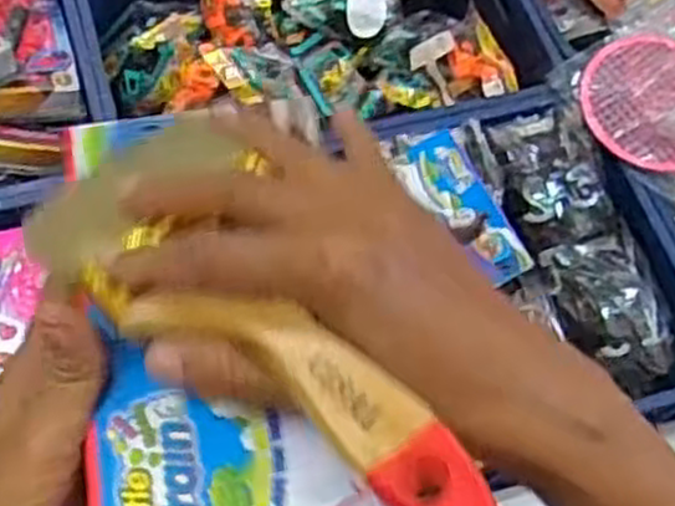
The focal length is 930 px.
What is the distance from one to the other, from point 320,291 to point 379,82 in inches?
46.88

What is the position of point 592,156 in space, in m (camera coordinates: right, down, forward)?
(0.325, -0.125, 1.229)

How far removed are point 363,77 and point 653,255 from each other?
500 mm

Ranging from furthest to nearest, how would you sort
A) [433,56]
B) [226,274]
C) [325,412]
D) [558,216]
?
1. [433,56]
2. [558,216]
3. [226,274]
4. [325,412]

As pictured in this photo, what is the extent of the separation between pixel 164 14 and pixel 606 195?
2.303ft

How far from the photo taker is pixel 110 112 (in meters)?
1.20

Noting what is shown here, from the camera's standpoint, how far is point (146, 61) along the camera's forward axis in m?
1.40

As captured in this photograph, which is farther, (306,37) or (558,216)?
(306,37)

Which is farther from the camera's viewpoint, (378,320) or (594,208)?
(594,208)

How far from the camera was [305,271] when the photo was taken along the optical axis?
0.854 ft

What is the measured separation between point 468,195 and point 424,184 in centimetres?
5.0

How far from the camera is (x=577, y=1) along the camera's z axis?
137.5cm

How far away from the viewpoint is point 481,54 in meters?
1.38

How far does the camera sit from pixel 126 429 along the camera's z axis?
29.5cm

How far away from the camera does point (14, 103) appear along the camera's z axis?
1119 millimetres

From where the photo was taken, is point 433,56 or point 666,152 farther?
point 433,56

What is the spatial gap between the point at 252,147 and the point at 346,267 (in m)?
0.08

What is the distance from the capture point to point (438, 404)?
0.26m

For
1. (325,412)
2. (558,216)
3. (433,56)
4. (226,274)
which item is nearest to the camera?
(325,412)

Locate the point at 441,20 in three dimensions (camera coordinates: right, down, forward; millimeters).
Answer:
(160, -362, 1458)

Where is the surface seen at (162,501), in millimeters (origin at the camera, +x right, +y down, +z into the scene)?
(-54, 76, 285)

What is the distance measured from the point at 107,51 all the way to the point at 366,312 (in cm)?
124.1

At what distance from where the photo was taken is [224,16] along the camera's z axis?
55.67 inches
